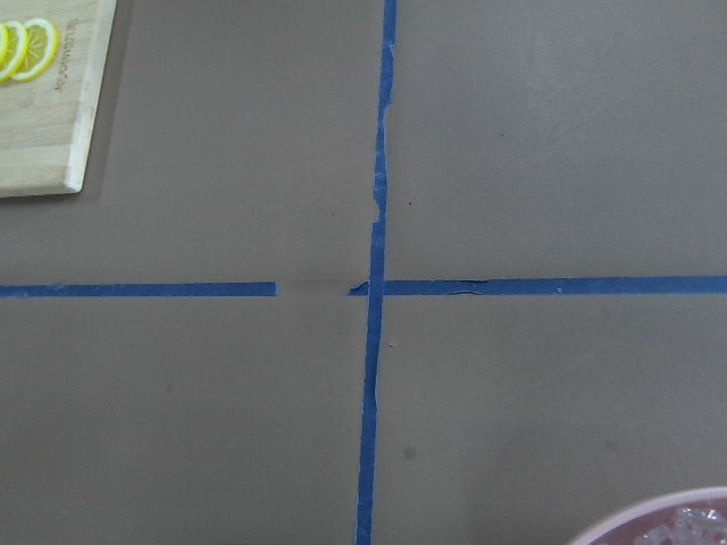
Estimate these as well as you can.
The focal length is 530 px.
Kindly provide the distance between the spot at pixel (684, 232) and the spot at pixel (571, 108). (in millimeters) 103
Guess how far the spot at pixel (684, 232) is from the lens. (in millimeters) 305
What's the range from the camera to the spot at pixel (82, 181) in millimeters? 436
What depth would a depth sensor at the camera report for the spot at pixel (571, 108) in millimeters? 338
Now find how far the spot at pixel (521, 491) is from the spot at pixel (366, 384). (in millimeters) 110
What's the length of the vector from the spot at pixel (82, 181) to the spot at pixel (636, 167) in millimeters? 417
